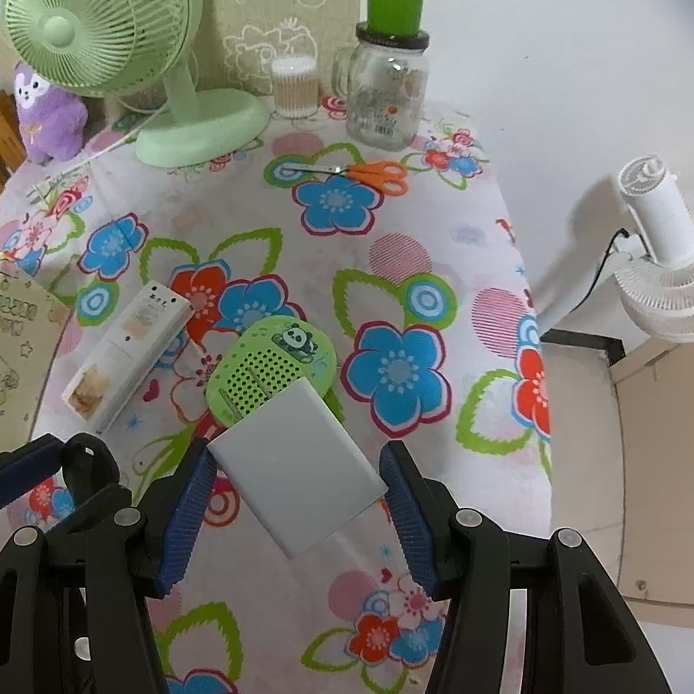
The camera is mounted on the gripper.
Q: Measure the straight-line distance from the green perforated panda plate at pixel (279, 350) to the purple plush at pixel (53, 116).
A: 19 in
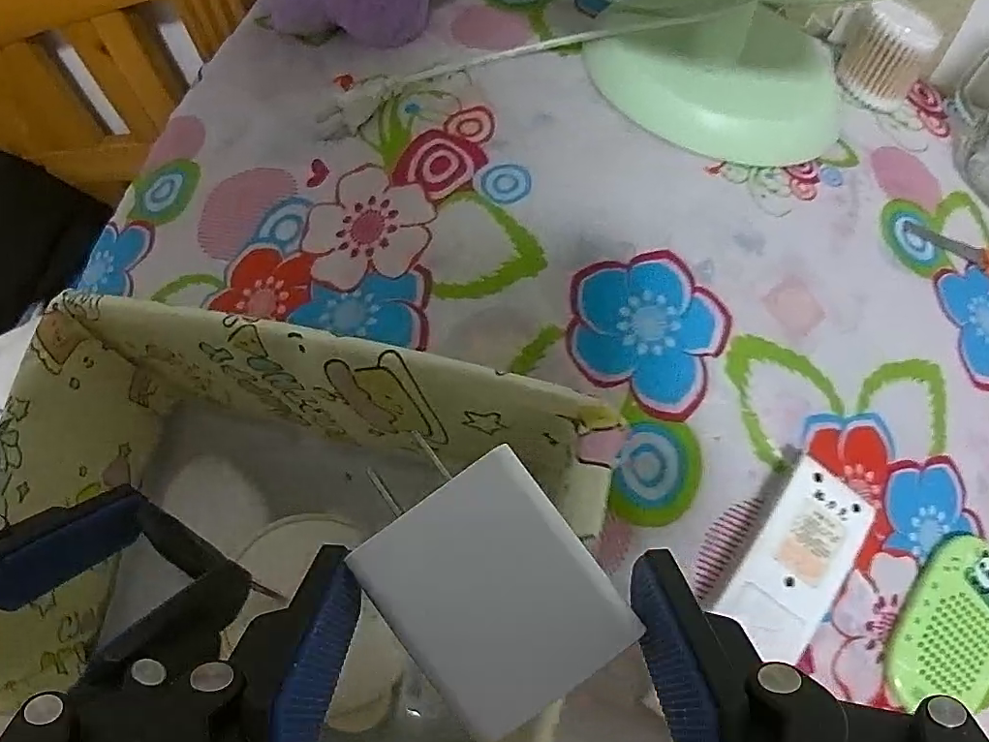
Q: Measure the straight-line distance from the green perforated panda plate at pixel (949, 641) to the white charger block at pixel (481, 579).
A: 10 in
